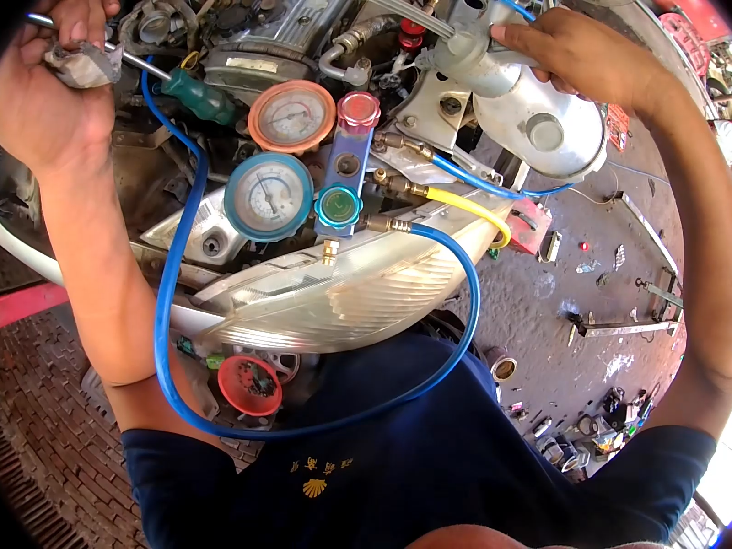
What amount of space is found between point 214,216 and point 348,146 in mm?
154

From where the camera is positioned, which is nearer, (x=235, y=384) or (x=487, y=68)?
(x=487, y=68)

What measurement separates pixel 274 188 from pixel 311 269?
0.289ft

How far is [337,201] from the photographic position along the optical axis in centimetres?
20.4

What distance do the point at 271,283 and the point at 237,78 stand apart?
30.9 centimetres

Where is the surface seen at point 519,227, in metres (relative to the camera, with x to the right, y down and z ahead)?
(0.721, -0.221, 1.167)

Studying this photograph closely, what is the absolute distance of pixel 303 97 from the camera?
0.755 feet

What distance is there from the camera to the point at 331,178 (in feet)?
0.764

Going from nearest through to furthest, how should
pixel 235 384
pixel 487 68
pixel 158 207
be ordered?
pixel 487 68
pixel 158 207
pixel 235 384

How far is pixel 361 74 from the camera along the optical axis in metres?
0.270

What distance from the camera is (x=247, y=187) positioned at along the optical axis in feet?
0.768

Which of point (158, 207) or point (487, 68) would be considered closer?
point (487, 68)

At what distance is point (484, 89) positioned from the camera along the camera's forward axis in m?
0.208

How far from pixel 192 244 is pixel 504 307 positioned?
5.275 ft

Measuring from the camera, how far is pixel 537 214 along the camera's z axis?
111.1 cm

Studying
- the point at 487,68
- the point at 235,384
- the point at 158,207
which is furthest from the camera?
the point at 235,384

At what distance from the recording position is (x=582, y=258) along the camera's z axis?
56.60 inches

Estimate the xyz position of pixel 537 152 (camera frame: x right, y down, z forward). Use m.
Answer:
(0.200, -0.143, 0.263)

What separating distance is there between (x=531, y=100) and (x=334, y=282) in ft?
0.923

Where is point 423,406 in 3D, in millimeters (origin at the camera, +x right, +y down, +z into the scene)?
(64, 149, 287)

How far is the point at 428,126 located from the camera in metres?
0.283

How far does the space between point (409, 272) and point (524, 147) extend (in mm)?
199
